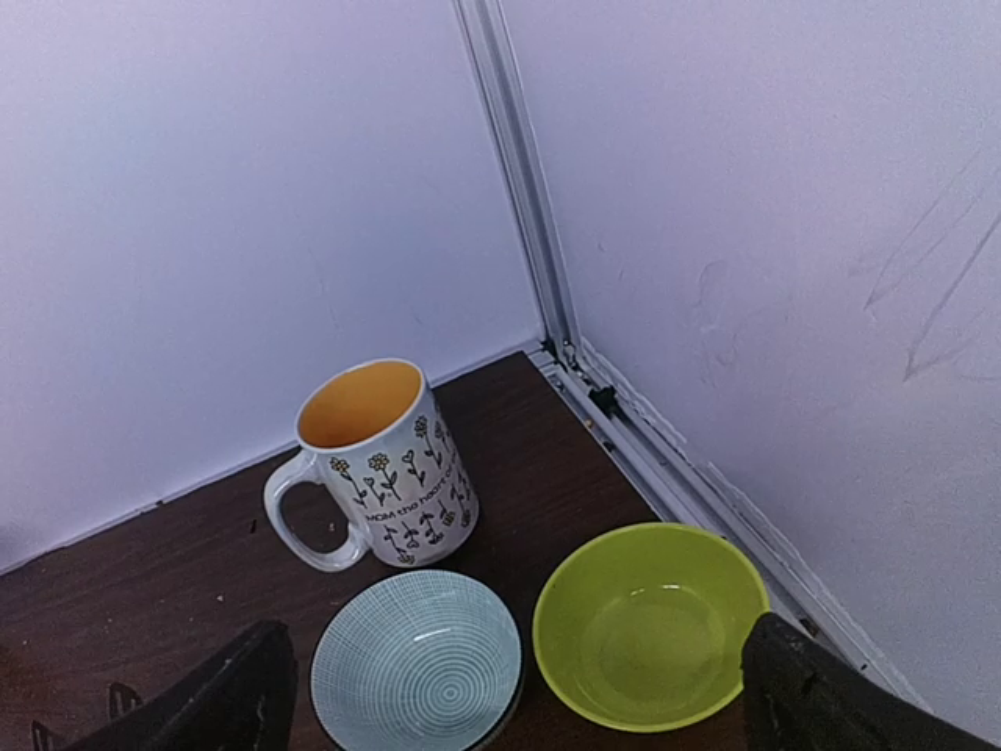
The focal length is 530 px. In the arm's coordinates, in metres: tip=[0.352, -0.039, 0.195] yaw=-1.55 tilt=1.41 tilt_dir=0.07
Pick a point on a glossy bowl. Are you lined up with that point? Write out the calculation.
Glossy bowl: pixel (418, 657)
Going straight down, the gripper lands: below the image
Offset right in the image ~ -0.096 m
Offset up in the image ~ 0.085 m
Image right, in the arm's axes = (cos(yaw), sin(yaw)) = (cos(-1.55), sin(-1.55)) = (0.021, -1.000)
Image up, in the arm's axes = (-sin(yaw), cos(yaw)) = (1.000, 0.021)
Move = offset right * image right + offset up * image up = -0.096 * (0.021, -1.000) + 0.085 * (1.000, 0.021) = (0.083, 0.098) m
Goal = tip + move = (0.352, -0.039) + (0.083, 0.098) = (0.435, 0.059) m
Distance to move = sqrt(0.083**2 + 0.098**2) = 0.128 m
Lined up (within 0.02 m)? 0.128 >= 0.02, so no
